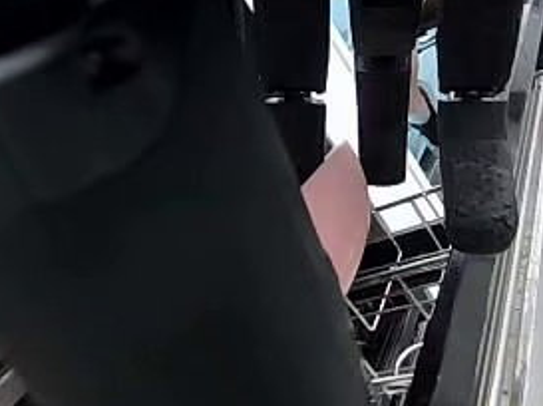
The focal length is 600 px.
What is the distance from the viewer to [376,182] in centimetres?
17.4

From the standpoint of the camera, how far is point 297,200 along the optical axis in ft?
0.211

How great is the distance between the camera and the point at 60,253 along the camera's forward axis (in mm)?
54

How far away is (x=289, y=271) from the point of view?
63 mm

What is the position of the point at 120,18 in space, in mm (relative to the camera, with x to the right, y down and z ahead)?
(-12, -15, 49)

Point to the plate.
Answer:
(345, 217)

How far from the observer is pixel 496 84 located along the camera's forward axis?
0.426 feet

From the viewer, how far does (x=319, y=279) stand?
6.7 cm

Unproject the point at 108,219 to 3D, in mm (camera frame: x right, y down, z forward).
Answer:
(-14, 1, 53)

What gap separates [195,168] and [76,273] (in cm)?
1.4

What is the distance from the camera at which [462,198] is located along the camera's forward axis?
13.7 centimetres

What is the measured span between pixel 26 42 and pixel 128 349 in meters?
0.029

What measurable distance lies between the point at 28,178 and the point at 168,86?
1.3cm

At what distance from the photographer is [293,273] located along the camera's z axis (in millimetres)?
63
